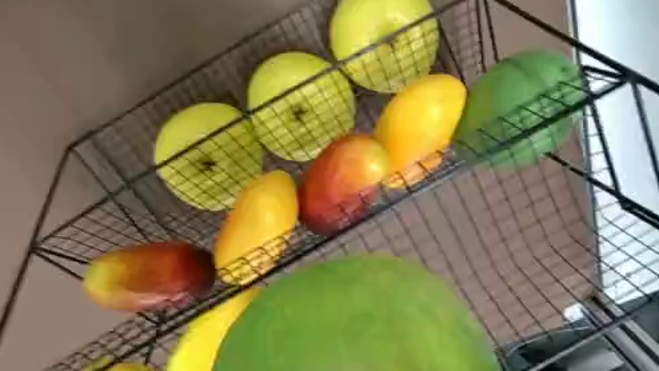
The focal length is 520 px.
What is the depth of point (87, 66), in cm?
54.2
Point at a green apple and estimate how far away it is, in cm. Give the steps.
Position in the image: (312, 115)
Edge pixels: (257, 132), (340, 72)
Span in pixels = √((340 − 257)² + (132 − 72)²) = 102 px
Physical span ≈ 10.5 cm
Depth = focal length × physical span ÷ span in pixels = 520 × 10.5 ÷ 102 = 53.5 cm
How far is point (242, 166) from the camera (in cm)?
53.7
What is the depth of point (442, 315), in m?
0.124
